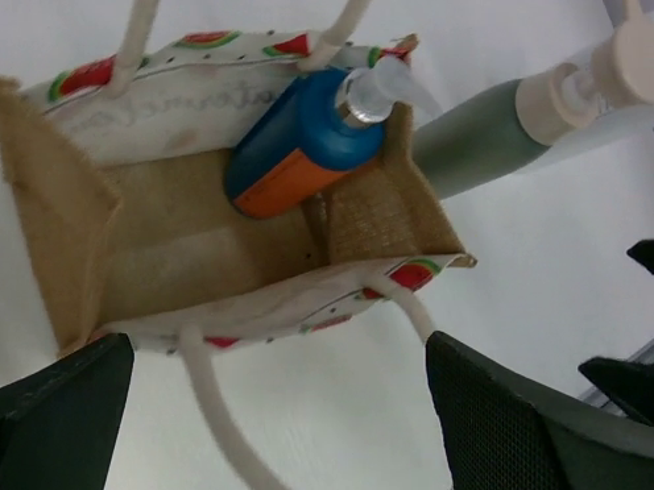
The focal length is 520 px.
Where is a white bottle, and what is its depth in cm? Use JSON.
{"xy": [613, 124], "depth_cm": 39.2}
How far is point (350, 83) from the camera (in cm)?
25.3
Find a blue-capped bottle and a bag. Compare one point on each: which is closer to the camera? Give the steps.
Blue-capped bottle: pixel (321, 131), depth ≈ 27.1 cm
Bag: pixel (115, 146), depth ≈ 32.2 cm
Comparison: 27.1 < 32.2
Closer: blue-capped bottle
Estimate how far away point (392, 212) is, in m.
0.311
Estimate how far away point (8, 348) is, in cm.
32.4
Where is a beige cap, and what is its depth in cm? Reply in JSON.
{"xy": [634, 71], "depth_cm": 27.0}
